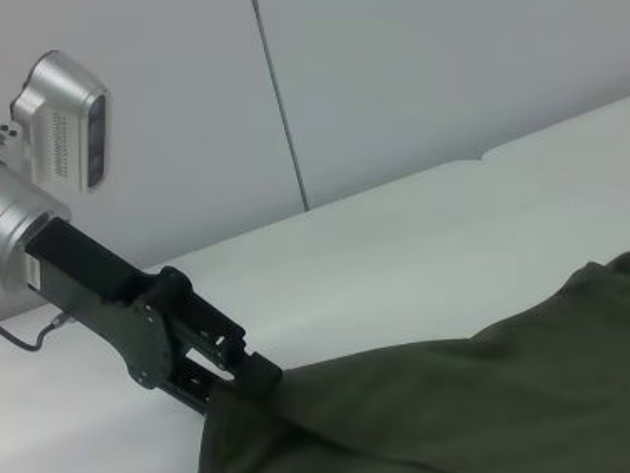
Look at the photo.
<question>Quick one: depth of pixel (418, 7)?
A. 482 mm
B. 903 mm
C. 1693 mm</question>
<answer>B</answer>
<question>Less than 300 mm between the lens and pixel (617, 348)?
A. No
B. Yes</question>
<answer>A</answer>
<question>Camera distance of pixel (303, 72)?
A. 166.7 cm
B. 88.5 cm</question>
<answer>B</answer>
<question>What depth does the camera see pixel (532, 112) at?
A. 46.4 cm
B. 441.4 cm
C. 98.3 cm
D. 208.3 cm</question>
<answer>C</answer>
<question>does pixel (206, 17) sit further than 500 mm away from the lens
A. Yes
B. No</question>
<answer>A</answer>
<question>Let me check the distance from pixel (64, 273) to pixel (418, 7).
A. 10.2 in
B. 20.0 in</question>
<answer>B</answer>
